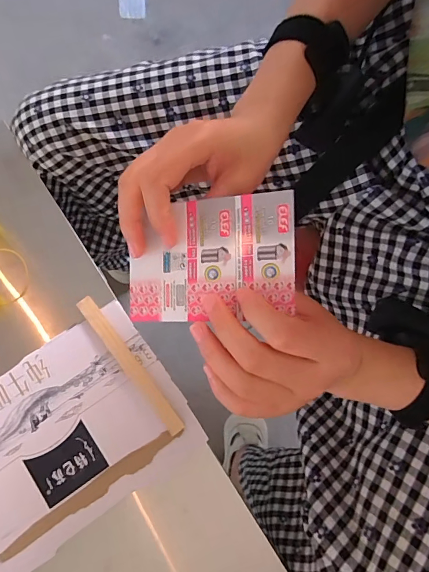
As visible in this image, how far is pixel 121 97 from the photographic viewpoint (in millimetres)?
405

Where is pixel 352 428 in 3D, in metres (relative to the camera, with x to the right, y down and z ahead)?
(0.136, 0.143, 0.389)

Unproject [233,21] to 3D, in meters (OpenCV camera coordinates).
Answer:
(0.048, -0.742, 1.107)

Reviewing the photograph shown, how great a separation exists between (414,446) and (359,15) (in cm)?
36.1

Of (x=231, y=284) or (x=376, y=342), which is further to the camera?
(x=376, y=342)

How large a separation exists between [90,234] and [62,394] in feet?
0.886

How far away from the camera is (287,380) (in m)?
0.225

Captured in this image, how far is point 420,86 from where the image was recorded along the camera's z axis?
0.329 m

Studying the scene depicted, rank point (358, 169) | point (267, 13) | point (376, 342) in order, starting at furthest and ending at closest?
point (267, 13), point (358, 169), point (376, 342)

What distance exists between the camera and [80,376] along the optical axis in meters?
0.399

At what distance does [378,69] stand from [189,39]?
35.45 inches

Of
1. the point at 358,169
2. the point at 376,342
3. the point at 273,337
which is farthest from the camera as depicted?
the point at 358,169

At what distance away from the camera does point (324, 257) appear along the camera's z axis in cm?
43.1

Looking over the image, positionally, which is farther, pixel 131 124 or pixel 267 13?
pixel 267 13

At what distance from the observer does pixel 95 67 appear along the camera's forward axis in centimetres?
107.6

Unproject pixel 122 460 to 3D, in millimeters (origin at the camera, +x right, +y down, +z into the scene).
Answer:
(-97, 181, 383)

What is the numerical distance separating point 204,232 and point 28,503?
13.19 inches

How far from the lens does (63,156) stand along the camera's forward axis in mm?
426

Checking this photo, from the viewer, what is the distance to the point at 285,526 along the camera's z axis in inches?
16.62

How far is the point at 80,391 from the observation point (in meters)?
0.395

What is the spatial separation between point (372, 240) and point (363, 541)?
0.270 m

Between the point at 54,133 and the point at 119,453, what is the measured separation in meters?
0.351

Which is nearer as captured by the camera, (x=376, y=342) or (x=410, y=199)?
(x=376, y=342)
